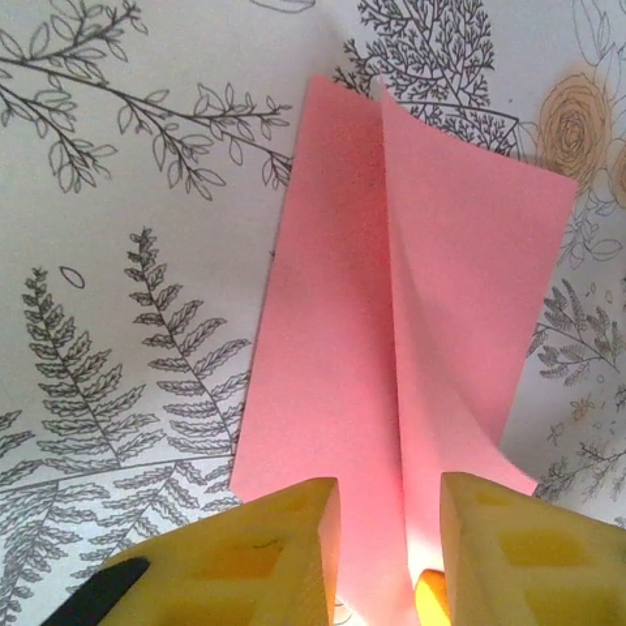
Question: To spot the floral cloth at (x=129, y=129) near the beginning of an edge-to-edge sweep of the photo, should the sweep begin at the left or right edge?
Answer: Left.

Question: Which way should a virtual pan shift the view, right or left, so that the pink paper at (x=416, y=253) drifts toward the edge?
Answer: Left.

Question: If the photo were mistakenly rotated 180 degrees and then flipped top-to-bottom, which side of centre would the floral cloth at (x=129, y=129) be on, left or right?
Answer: Right.

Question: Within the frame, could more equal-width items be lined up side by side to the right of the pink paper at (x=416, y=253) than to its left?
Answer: No.

